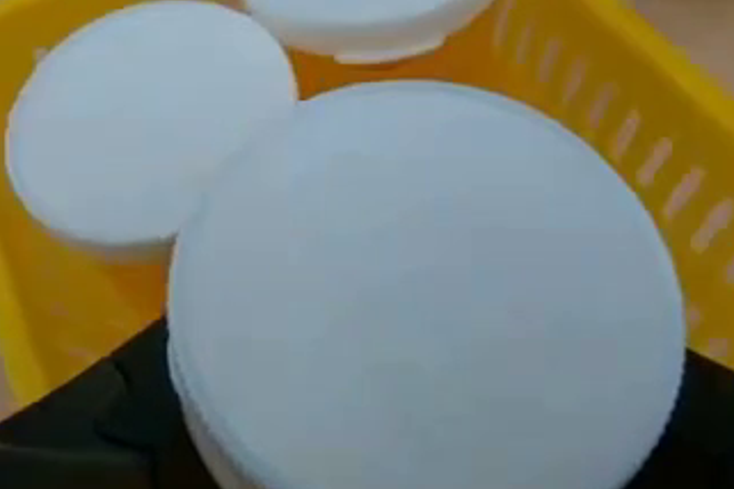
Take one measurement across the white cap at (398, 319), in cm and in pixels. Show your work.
True span ≈ 4.6 cm
Endpoints: (168, 319), (682, 319)
Span in pixels = 682 − 168 = 514 px
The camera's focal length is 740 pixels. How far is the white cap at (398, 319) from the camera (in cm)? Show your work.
Distance = focal length × true span ÷ span in pixels = 740 × 4.6 ÷ 514 = 6.6 cm
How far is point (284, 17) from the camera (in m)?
0.12
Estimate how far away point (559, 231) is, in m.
0.07
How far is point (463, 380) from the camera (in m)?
0.06
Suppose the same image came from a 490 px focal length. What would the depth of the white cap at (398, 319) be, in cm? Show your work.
Distance = focal length × true span ÷ span in pixels = 490 × 4.6 ÷ 514 = 4.4 cm
